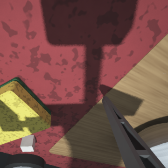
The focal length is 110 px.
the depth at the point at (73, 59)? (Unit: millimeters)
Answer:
About 118mm.
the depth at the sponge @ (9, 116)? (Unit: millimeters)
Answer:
About 115mm.
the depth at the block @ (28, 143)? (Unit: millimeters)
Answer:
About 178mm.
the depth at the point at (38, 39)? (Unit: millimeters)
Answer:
About 99mm.
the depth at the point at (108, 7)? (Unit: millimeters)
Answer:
About 97mm.
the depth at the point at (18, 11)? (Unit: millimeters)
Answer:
About 82mm.
